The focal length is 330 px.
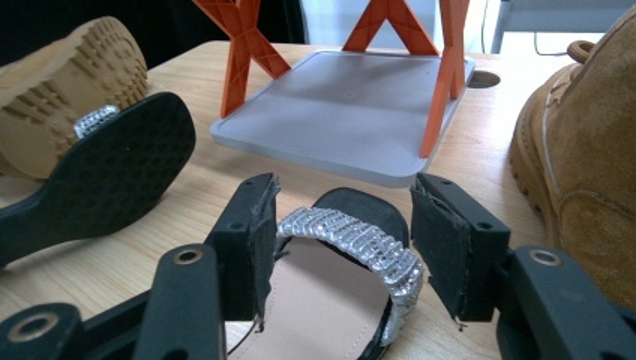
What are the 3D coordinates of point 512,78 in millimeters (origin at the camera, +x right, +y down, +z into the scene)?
(228, -118, 379)

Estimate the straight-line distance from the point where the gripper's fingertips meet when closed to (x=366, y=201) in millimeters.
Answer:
120

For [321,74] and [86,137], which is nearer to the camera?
[86,137]

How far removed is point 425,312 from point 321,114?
0.236 meters

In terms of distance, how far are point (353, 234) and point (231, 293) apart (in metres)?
0.107

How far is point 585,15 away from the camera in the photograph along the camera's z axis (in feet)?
4.394

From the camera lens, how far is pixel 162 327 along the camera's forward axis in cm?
4.9

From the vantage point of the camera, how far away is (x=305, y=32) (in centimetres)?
188.1

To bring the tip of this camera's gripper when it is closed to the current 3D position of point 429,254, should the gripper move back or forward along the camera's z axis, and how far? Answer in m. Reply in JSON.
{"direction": "back", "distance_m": 0.019}

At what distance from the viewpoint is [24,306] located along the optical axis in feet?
0.757

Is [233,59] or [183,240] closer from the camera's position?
[183,240]

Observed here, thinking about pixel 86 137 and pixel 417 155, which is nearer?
pixel 86 137

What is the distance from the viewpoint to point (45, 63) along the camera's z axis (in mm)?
400

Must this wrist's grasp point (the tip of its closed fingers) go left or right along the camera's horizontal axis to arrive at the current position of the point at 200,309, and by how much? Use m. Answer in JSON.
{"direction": "left", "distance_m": 0.028}

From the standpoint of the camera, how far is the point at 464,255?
0.074 m

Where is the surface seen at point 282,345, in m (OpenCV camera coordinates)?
(-0.017, 0.082, 0.159)

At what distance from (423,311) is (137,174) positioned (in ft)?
0.759

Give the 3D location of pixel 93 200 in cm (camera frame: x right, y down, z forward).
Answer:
(-16.7, 1.6, 24.3)

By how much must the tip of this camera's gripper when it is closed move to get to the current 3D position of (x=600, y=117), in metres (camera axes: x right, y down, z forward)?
(0.090, -0.028, 0.001)

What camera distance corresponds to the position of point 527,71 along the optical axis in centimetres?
38.9

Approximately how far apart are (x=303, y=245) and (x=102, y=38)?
1.402 feet

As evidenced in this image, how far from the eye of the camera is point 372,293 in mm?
181

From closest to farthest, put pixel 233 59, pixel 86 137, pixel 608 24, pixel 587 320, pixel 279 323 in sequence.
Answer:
pixel 587 320
pixel 279 323
pixel 86 137
pixel 233 59
pixel 608 24

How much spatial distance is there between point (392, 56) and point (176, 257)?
1.491 ft

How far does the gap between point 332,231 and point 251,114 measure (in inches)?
9.70

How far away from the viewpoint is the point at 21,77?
38.0 centimetres

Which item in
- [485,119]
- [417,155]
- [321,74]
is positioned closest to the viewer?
[417,155]
